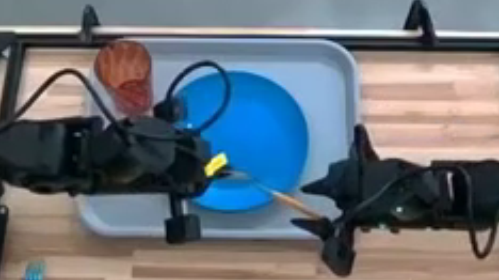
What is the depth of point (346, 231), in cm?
87.9
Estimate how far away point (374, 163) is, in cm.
92.9
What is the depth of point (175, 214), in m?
0.83
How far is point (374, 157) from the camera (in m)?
0.93
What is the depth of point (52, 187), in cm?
73.8
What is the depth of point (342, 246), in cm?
84.9
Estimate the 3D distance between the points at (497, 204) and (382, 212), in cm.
13.9
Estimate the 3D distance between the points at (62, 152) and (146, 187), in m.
0.11
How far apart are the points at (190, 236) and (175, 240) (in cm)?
2.2
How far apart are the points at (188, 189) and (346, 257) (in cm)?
21.6
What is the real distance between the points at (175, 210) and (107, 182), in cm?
10.5
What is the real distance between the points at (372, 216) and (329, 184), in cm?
7.2
